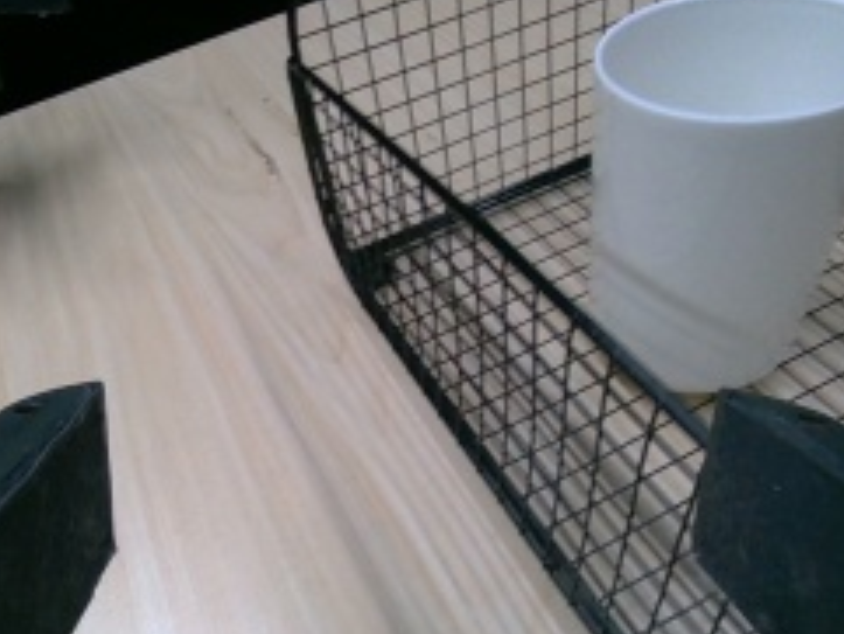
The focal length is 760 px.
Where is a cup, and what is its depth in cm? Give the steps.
Location: (730, 176)
Edges: (596, 123), (839, 222)
Apparent span = √((839 − 596)² + (222 − 123)²) = 262 px
Physical span ≈ 6.7 cm
Depth = focal length × physical span ÷ apparent span = 760 × 6.7 ÷ 262 = 19.4 cm
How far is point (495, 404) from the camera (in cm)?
27.0
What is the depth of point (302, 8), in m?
0.56
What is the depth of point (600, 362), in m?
0.27
